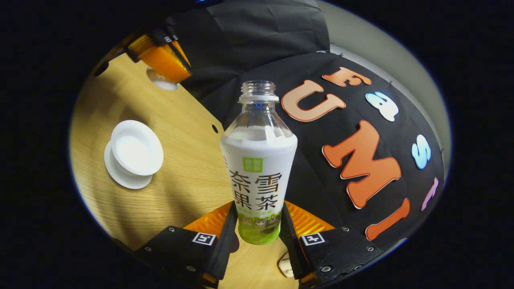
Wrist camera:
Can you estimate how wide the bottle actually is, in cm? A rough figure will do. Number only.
5
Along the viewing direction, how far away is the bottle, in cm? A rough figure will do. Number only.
8
